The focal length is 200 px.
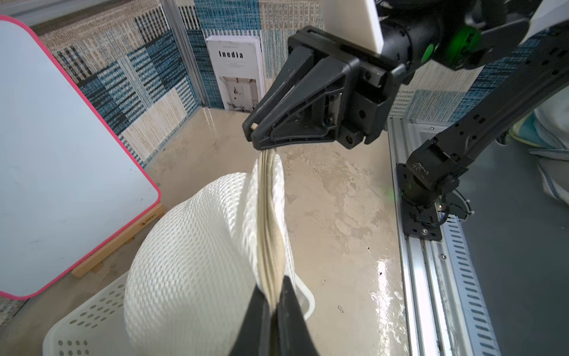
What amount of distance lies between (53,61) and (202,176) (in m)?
0.354

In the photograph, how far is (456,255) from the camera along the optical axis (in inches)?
15.92

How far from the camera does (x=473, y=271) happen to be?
15.15 inches

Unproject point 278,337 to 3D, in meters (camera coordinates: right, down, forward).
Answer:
(0.001, 0.052, 0.067)

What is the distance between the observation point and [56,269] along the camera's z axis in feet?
1.169

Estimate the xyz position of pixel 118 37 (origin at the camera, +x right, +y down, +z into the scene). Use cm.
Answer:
(-40.6, -32.9, 51.6)

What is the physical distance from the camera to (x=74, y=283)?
0.407 meters

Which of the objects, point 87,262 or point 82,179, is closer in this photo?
point 82,179

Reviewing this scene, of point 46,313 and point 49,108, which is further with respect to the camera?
point 46,313

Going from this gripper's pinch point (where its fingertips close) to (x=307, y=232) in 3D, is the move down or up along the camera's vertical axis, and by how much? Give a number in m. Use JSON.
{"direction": "down", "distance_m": 0.077}

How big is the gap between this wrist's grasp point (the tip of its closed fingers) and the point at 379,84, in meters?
0.142

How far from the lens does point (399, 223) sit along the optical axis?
0.452 meters

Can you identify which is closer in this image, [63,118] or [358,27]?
[358,27]

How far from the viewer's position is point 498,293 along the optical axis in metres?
0.361

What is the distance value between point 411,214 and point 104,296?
606 millimetres

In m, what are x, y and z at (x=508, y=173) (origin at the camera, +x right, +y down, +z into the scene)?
(0.603, 0.001, 0.515)

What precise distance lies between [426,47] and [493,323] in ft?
1.464

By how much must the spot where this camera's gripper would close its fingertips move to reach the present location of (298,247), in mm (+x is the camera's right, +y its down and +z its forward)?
(51, 103, 342)

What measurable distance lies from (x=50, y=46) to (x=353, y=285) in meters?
0.741

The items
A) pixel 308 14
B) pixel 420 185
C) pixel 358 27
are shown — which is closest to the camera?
pixel 358 27

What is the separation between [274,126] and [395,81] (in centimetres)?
8.9

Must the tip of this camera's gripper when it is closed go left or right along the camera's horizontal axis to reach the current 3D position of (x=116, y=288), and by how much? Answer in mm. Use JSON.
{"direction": "left", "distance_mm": 261}

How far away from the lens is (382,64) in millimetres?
138

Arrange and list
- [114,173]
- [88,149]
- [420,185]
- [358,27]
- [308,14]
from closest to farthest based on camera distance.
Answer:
1. [358,27]
2. [88,149]
3. [114,173]
4. [420,185]
5. [308,14]

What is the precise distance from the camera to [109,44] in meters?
0.498

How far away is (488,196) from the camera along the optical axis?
47.9 centimetres

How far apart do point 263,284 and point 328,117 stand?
134 mm
